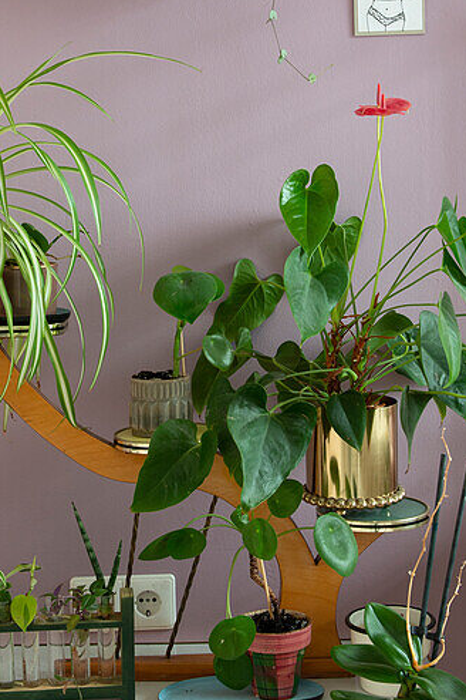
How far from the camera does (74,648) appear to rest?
199 centimetres

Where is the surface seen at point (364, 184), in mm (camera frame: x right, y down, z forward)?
(224, -283, 2198)

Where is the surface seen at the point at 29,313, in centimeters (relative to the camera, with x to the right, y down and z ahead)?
(-31, -5, 194)

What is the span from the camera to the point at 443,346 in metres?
1.81

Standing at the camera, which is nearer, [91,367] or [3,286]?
[3,286]

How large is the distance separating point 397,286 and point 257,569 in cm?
57

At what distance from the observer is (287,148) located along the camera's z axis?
2175 millimetres

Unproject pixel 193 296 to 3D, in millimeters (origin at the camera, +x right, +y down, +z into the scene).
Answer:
(-58, -80, 1922)

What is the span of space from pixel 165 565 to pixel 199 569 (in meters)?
0.06

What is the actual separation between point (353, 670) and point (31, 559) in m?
0.76

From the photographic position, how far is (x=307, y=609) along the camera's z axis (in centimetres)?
207

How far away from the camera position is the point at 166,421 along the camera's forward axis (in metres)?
1.94

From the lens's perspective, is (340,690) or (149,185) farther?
(149,185)

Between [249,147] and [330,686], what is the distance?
2.87 feet

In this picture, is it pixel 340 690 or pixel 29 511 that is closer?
pixel 340 690

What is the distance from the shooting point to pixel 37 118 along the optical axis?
2.13 metres

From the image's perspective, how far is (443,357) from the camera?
190 centimetres

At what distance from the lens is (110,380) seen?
220cm

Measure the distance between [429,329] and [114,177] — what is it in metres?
0.54

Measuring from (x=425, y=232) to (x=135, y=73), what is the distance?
56 centimetres

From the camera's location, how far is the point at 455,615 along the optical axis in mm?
2308
